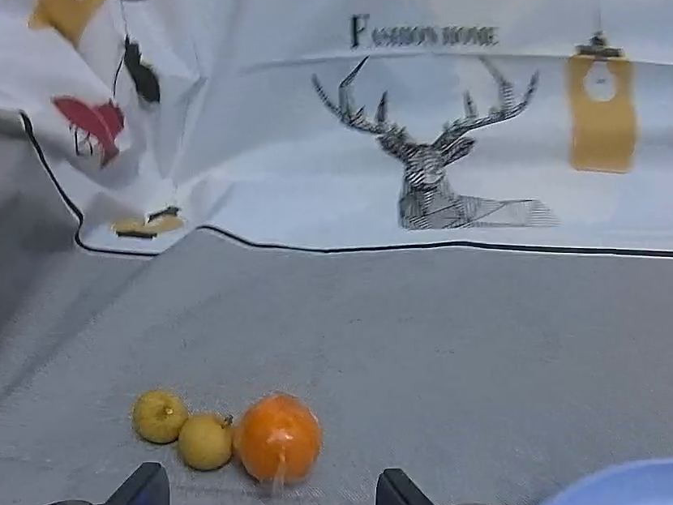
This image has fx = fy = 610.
direction to move the deer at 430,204 to reach the orange at 276,435, left or right: left
the depth move for the deer to reach the orange at 276,435, relative to the camera, is closer
The answer for where the orange at 276,435 is vertically in the image relative to the deer is down.
